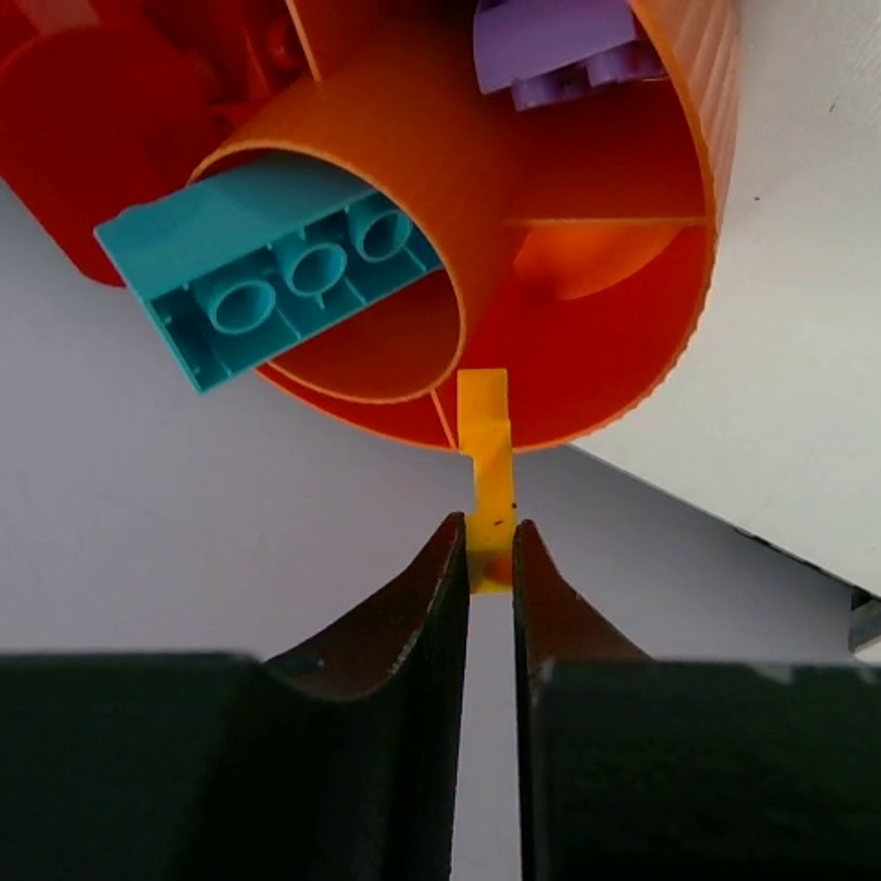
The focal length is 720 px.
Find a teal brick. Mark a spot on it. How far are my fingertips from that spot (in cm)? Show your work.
Where the fingertips would meet: at (493, 530), depth ≈ 14.9 cm
Teal brick: at (278, 283), depth ≈ 14.7 cm
Forward = object depth − fingertip depth = 14.7 − 14.9 = -0.2 cm
Right of the fingertips ≈ -4.4 cm
Down from the fingertips ≈ -5.1 cm
Straight-line distance = √(forward² + right² + down²) = √((-0.2)² + (-4.4)² + (-5.1)²) = 6.7 cm
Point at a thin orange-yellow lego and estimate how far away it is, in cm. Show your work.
Position in the image: (485, 450)
Edges: (480, 370), (495, 591)
Apparent span = √((495 − 480)² + (591 − 370)²) = 222 px
True span ≈ 4.3 cm
Depth = focal length × true span ÷ apparent span = 720 × 4.3 ÷ 222 = 13.9 cm
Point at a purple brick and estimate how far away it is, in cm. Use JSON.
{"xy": [553, 41], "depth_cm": 12.6}
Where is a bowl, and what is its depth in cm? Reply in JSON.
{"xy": [617, 312], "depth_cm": 21.5}
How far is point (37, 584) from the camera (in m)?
0.29
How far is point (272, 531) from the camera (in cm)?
32.9
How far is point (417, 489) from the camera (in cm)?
36.1
